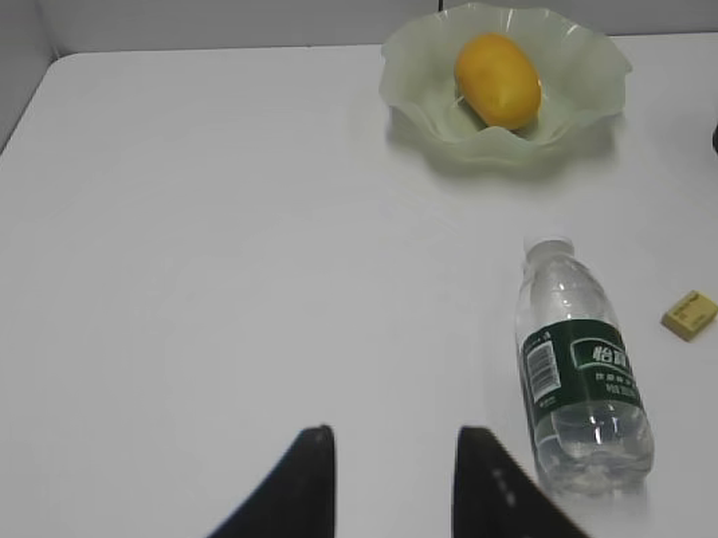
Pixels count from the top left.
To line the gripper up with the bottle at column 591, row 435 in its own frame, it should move 4.1in right and 4.4in down.
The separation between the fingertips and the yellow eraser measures 14.9in.
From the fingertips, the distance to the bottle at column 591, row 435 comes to 9.8in.
